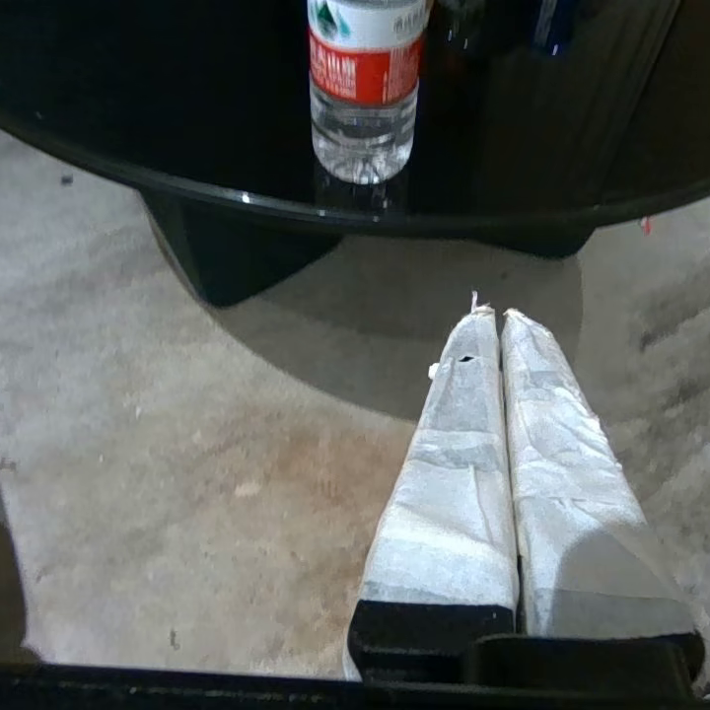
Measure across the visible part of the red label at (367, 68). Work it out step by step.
True size ≈ 6.1 cm
Opposite edges: (311, 65), (418, 72)
Size in pixels = √((418 - 311)² + (72 - 65)²) = 107 px
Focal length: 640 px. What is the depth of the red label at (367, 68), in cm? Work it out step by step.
Depth = focal length × true size / size in pixels = 640 × 6.1 / 107 = 36.5 cm
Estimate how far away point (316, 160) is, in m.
0.431
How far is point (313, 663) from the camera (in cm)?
65.2
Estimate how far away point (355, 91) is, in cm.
36.2
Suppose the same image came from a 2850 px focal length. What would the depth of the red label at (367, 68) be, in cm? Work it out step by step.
Depth = focal length × true size / size in pixels = 2850 × 6.1 / 107 = 162.5 cm
